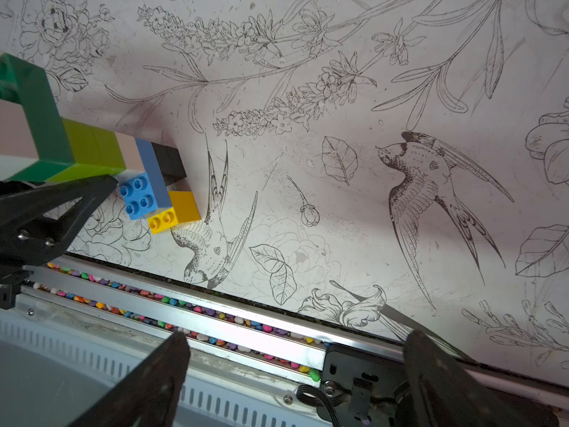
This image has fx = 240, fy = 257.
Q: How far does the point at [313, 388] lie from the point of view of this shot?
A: Its depth is about 24.9cm.
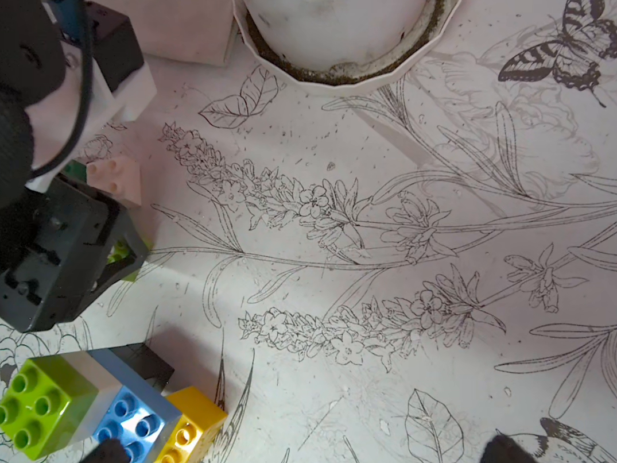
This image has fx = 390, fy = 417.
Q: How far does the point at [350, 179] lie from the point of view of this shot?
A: Its depth is about 27.3cm.
